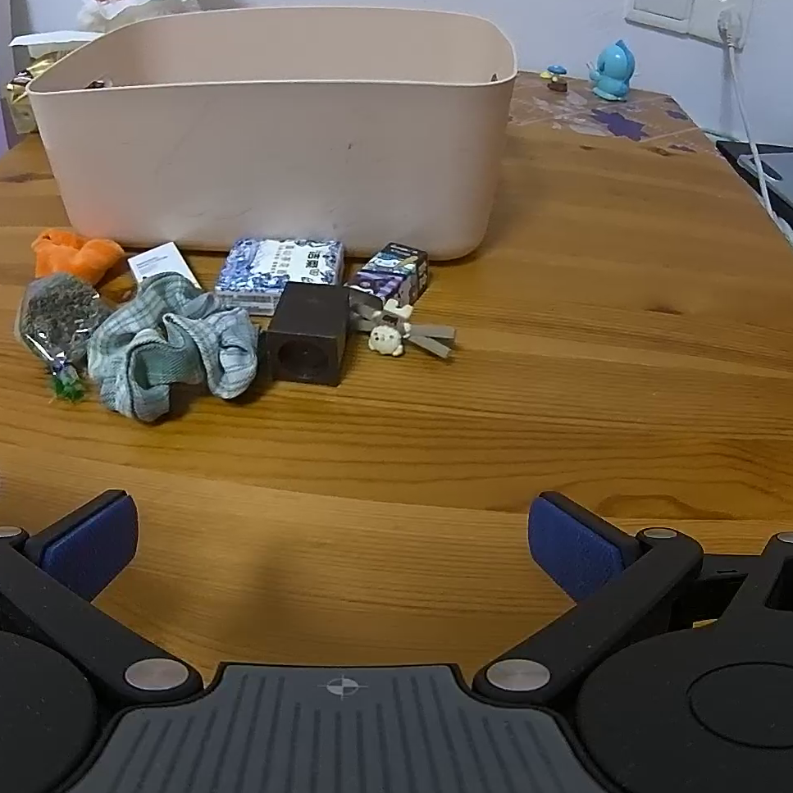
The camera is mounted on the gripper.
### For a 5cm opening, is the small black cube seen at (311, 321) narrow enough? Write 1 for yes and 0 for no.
1

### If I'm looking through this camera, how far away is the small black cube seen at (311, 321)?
Around 28.4cm

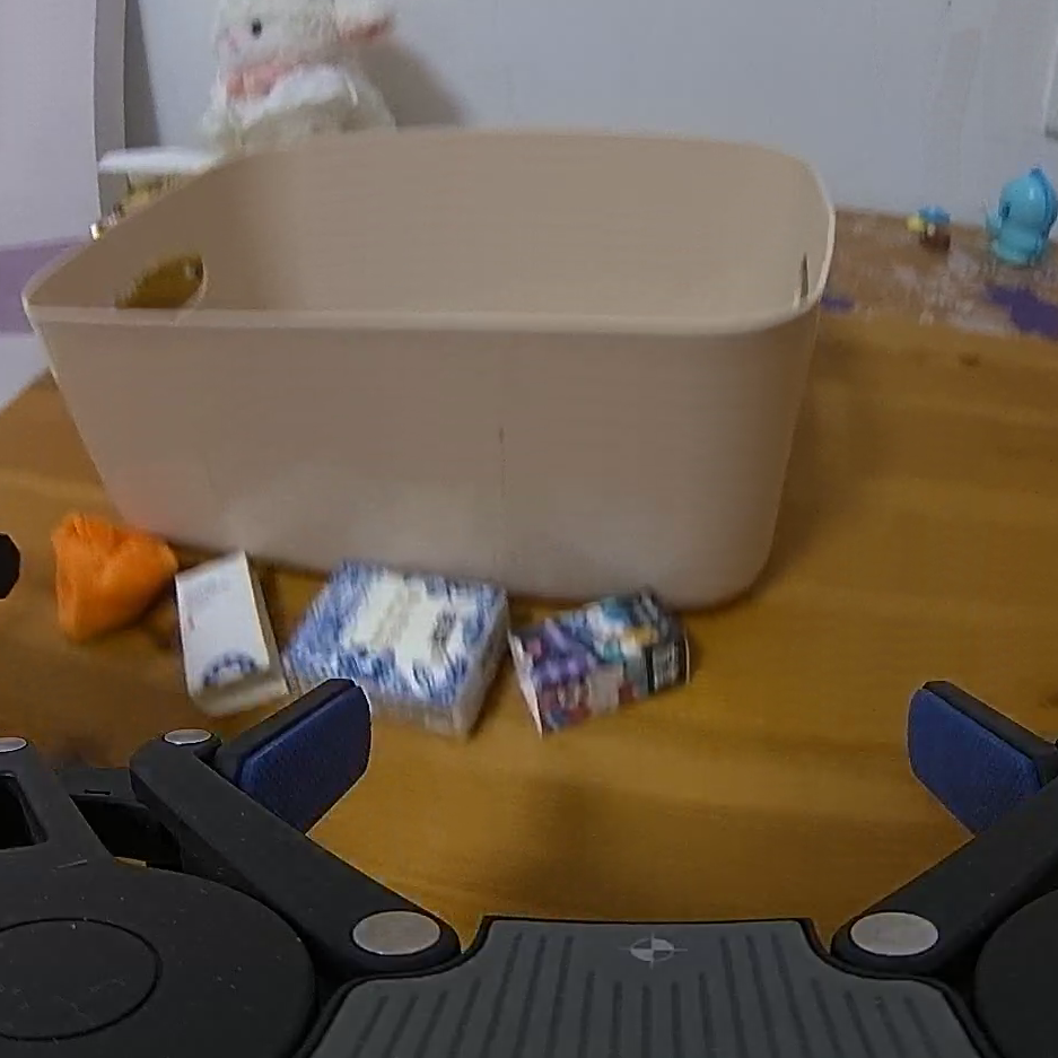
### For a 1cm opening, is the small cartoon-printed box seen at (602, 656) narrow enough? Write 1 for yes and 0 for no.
0

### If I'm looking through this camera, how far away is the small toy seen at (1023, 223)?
Around 54.3cm

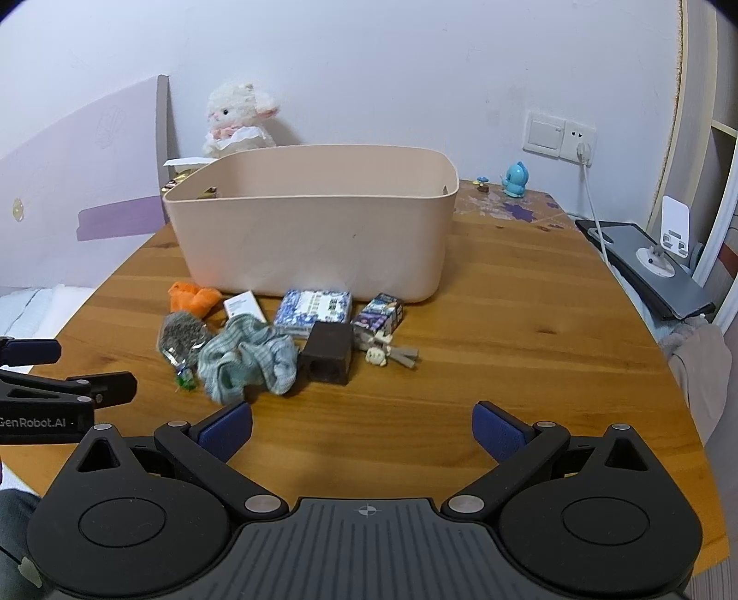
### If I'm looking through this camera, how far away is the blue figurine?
Around 58.0cm

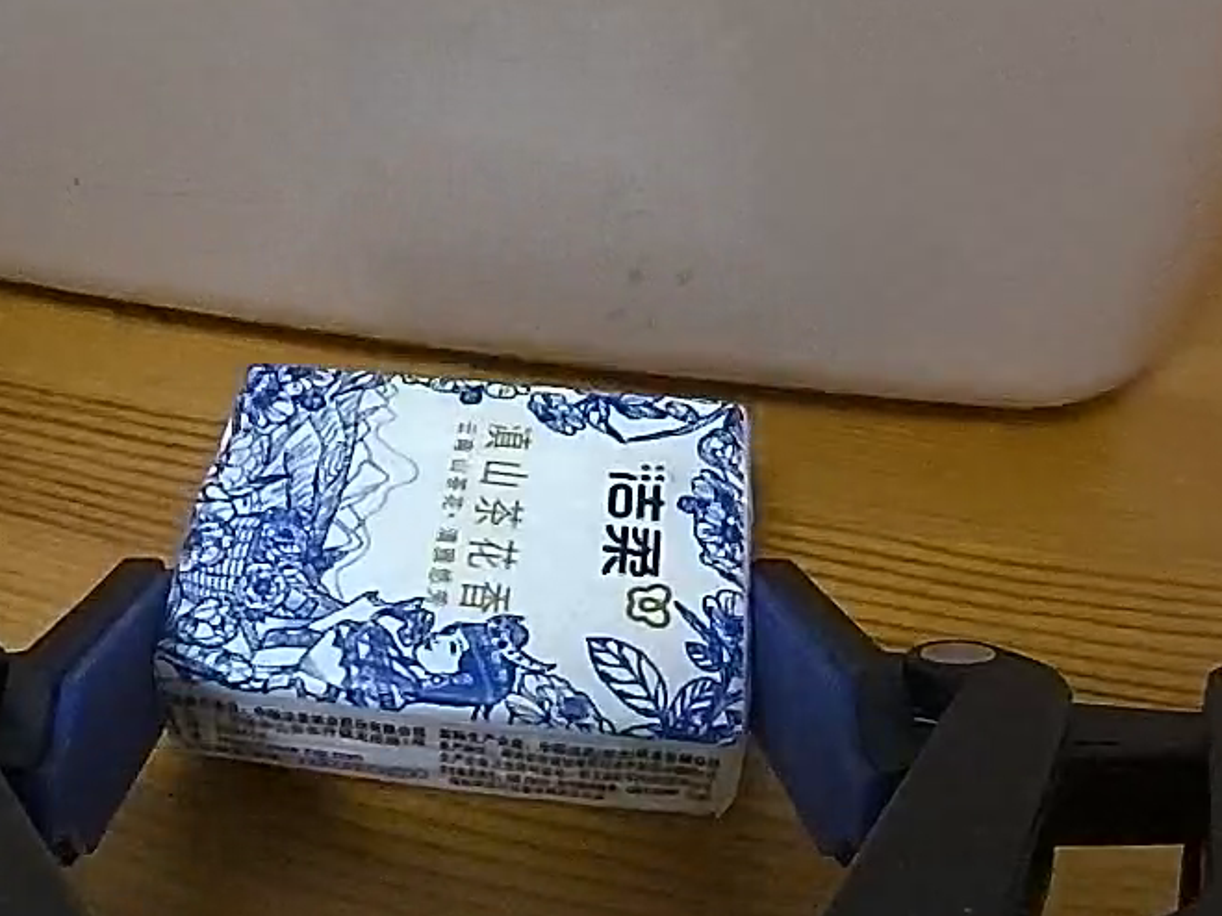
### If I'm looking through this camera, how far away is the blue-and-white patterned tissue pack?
Around 13.4cm

